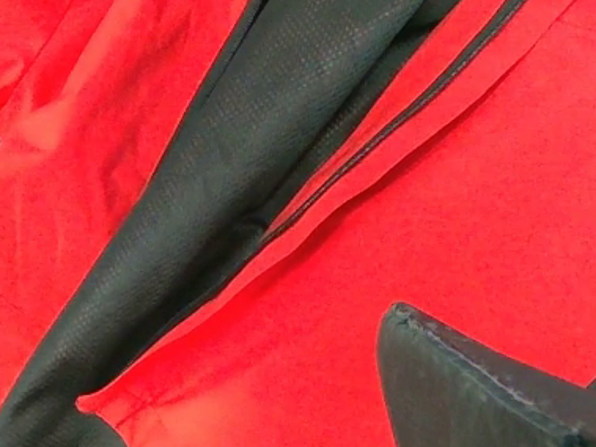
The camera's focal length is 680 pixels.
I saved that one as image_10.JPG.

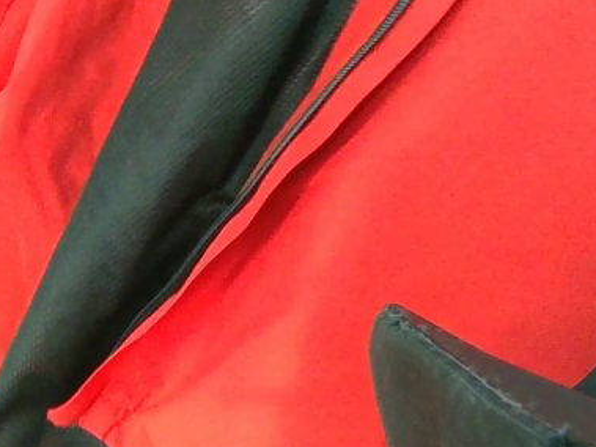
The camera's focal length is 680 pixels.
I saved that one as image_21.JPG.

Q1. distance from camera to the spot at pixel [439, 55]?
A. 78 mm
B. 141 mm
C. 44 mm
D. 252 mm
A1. D

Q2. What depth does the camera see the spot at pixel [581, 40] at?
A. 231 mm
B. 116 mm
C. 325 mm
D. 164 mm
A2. A

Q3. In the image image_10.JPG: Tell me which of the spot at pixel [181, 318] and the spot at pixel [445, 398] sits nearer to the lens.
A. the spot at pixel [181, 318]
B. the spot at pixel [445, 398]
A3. B

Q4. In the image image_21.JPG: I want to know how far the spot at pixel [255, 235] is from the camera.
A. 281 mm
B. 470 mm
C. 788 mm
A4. A

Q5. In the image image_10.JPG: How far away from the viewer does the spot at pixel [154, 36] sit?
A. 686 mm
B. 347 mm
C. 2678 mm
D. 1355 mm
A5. B

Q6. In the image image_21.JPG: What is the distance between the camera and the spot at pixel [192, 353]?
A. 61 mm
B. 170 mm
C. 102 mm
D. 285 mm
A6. D

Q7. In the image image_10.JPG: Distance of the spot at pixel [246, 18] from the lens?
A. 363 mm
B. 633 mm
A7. A

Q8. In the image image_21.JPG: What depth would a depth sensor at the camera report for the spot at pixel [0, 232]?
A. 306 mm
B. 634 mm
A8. A

